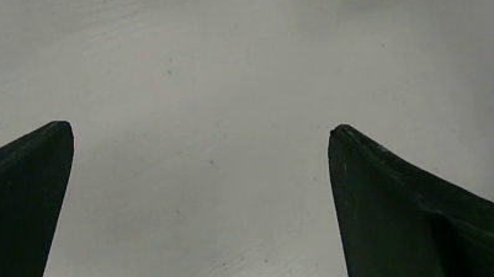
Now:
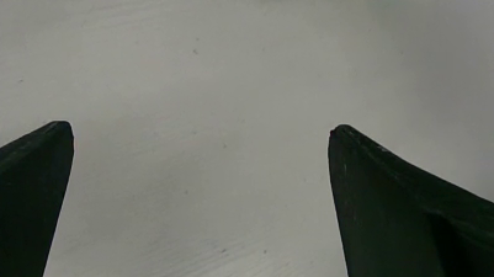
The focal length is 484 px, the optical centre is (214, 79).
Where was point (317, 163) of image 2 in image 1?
[308, 166]
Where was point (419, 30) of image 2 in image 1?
[396, 22]
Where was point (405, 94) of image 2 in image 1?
[391, 87]
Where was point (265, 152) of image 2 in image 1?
[254, 162]
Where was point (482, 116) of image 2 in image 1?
[474, 99]
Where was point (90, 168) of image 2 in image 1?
[79, 198]
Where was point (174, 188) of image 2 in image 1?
[166, 209]
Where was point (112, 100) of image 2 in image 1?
[93, 130]
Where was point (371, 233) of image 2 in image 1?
on the gripper
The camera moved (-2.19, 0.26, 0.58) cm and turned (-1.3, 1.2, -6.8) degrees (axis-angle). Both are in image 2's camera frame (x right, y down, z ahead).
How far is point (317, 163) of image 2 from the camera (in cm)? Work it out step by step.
Match in image 1: (308, 166)
Lens distortion: small
Without the rotation = (308, 166) rotated by (1.3, -1.2, 6.8) degrees = (287, 164)
Shift in x = 287 - 317 = -30 px
Pixels from centre = 287 - 214 = 73 px
Depth = (focal length * move right - pixels from centre * move ahead) / shift = (484 * (-2.19) - 73 * 0.58) / (-30) = (-1059.96 - 42.34) / (-30) = -1102.3 / (-30) = 36.7 cm
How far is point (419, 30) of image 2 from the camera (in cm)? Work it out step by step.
Match in image 1: (396, 22)
Lens distortion: small
Without the rotation = (396, 22) rotated by (1.3, -1.2, 6.8) degrees = (391, 33)
Shift in x = 391 - 419 = -28 px
Pixels from centre = 391 - 214 = 177 px
Depth = (focal length * move right - pixels from centre * move ahead) / shift = (484 * (-2.19) - 177 * 0.58) / (-28) = (-1059.96 - 102.66) / (-28) = -1162.62 / (-28) = 41.5 cm
